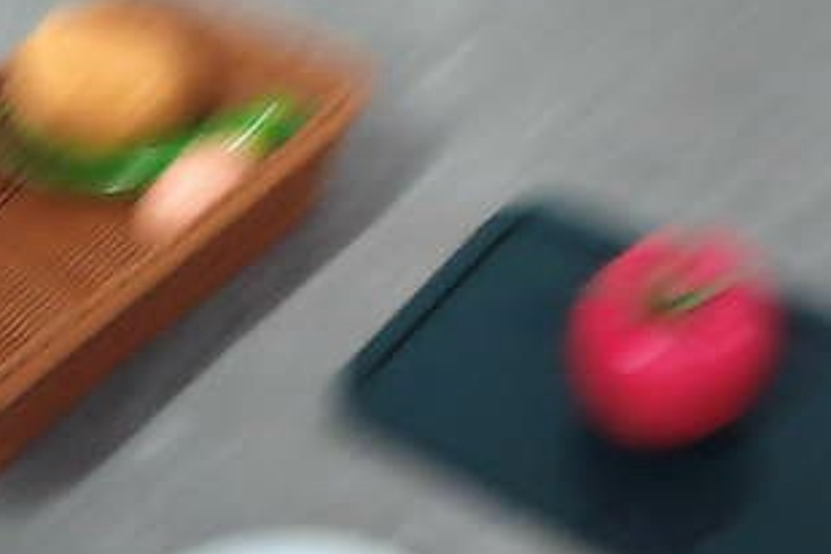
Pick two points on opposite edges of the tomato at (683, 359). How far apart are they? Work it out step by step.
Physical size ~ 8.0 cm
Edges: (617, 256), (725, 423)
Apparent size = sqrt((725 - 617)**2 + (423 - 256)**2) = 199 px
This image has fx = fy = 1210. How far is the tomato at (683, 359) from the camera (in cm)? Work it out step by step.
Distance = focal length * physical size / apparent size = 1210 * 8.0 / 199 = 48.6 cm
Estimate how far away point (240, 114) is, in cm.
62.7
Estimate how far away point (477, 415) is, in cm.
52.5
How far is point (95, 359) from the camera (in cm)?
54.4
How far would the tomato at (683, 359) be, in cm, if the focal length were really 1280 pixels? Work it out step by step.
Distance = focal length * physical size / apparent size = 1280 * 8.0 / 199 = 51.5 cm
